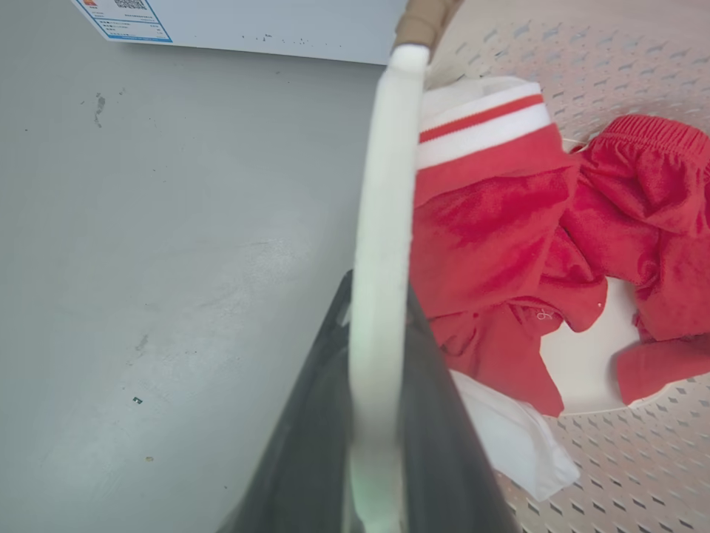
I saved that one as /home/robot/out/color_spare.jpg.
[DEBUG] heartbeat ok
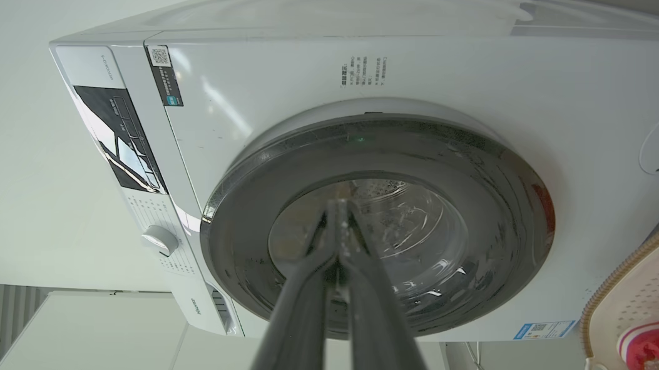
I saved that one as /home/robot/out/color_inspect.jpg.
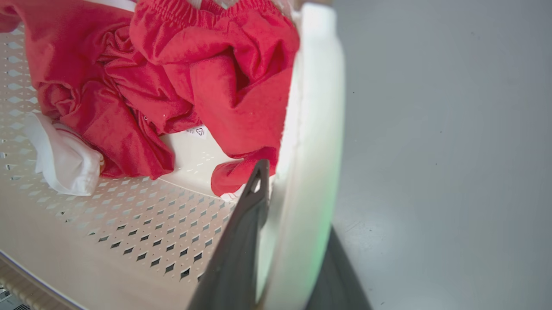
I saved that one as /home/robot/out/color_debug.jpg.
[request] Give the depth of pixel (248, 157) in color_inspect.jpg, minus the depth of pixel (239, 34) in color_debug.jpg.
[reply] 7.0 inches
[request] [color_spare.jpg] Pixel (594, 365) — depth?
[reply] 11.3 inches
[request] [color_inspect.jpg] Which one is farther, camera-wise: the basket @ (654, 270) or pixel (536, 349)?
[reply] pixel (536, 349)
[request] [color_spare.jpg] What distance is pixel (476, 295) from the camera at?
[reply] 7.7 inches
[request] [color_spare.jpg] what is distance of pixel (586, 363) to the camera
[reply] 11.3 inches
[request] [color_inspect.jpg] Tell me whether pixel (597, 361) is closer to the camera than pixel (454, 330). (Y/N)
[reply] Y
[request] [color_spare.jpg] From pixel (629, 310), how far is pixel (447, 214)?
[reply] 8.2 inches
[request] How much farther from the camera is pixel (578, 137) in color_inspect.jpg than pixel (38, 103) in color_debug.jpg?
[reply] 7.0 inches
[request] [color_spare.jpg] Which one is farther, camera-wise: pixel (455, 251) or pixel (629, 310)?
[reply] pixel (629, 310)
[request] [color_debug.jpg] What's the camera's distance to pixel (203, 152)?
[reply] 9.8 inches
